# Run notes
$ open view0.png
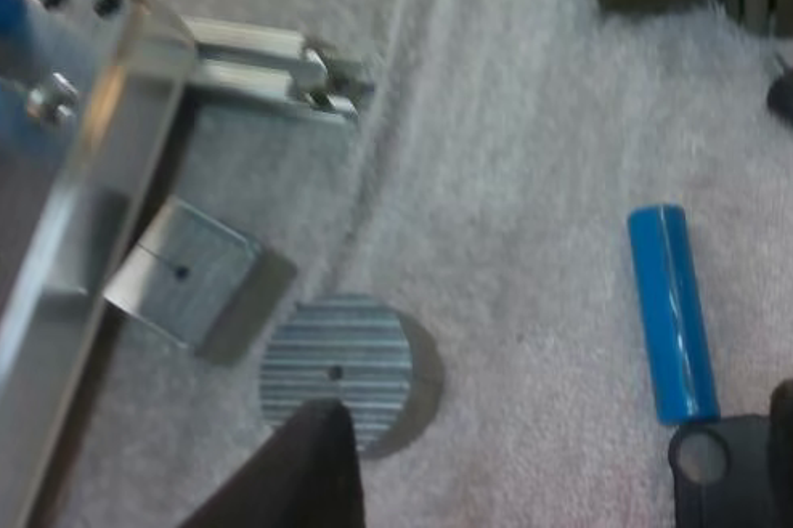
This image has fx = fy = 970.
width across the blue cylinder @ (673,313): 0.018 m
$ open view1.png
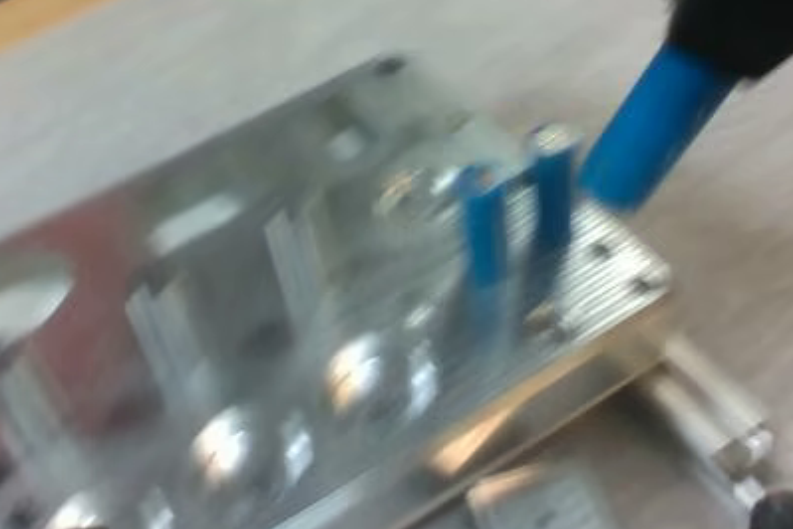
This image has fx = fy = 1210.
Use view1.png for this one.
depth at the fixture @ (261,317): 0.441 m
